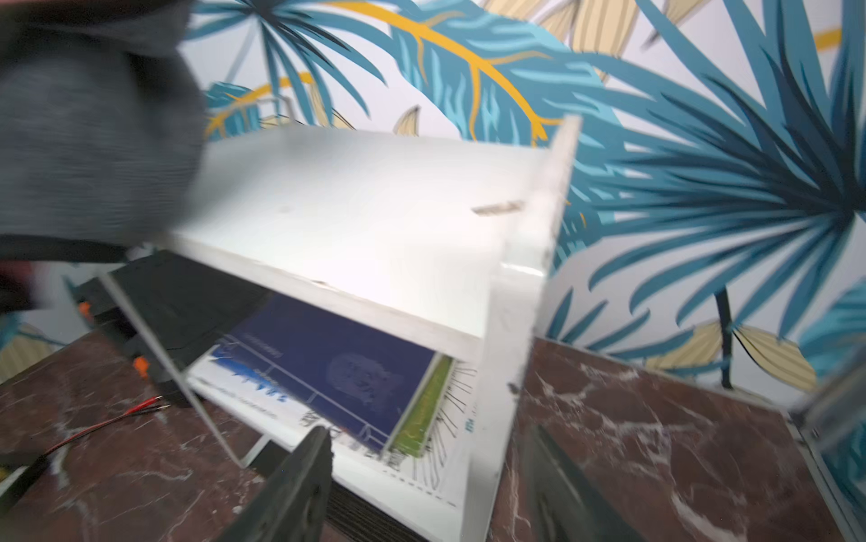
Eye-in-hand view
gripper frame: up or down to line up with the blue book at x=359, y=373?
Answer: It's down in the gripper's frame.
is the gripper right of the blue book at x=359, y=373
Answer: yep
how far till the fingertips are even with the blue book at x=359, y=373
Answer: Around 0.121 meters forward.
